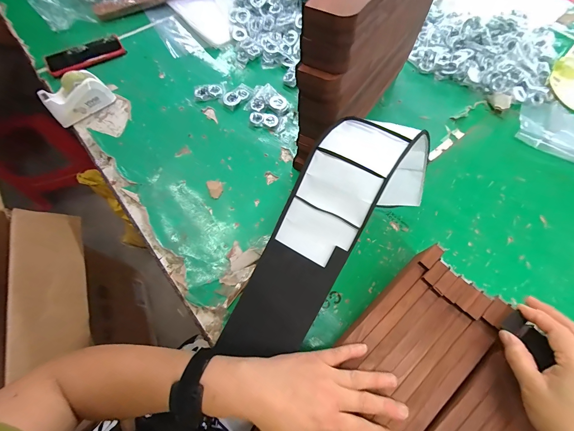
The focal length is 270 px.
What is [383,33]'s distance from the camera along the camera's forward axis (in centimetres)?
35.2

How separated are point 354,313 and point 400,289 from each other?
0.08 m

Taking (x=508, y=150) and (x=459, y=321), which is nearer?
(x=459, y=321)

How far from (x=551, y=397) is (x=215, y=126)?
0.61m

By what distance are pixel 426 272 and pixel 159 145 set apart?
0.52 metres

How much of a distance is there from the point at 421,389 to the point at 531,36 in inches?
32.28

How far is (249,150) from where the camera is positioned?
531 millimetres

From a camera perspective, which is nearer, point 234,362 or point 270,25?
point 234,362

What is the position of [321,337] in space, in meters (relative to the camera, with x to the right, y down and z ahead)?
(0.049, 0.176, 0.391)

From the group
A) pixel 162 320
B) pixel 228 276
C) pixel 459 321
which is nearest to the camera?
pixel 459 321

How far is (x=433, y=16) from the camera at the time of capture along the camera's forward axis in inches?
27.14

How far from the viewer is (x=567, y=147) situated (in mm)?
520

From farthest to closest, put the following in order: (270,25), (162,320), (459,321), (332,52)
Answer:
(162,320) → (270,25) → (459,321) → (332,52)

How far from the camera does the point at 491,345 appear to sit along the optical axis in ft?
1.08

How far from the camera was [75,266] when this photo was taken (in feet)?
1.88

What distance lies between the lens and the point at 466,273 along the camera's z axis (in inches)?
17.00

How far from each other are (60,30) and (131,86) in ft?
0.94

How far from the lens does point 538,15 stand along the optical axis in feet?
2.29

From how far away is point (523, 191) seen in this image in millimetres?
495

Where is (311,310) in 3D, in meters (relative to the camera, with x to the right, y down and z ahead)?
(0.031, 0.120, 0.340)

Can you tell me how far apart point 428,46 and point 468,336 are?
64.7cm

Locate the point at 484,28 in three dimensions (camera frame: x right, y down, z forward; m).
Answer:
(0.454, -0.428, 0.621)

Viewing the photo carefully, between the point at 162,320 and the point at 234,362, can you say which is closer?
the point at 234,362
